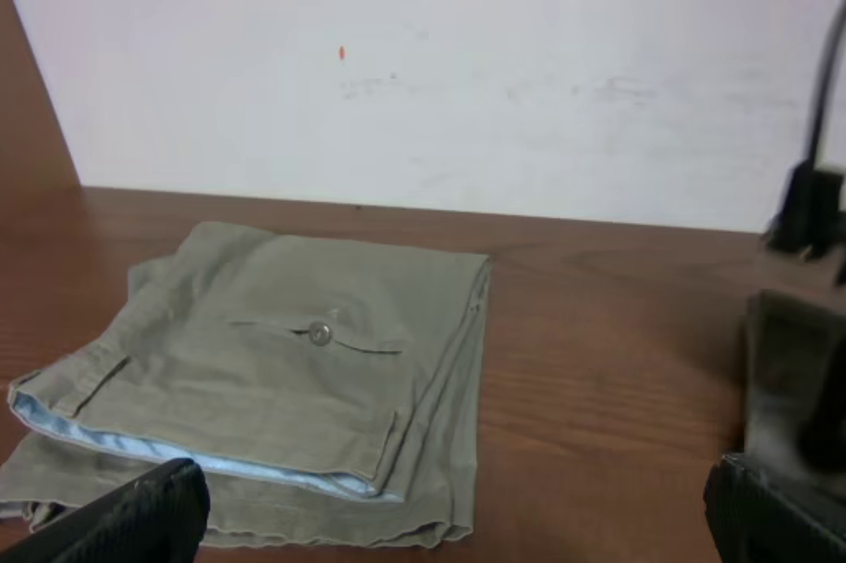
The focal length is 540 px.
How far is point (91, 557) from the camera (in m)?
0.066
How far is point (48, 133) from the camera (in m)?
0.595
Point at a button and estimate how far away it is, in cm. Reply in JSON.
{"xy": [317, 329], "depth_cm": 37.0}
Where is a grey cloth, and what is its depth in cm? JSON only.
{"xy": [326, 424], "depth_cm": 29.8}
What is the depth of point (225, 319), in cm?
37.6
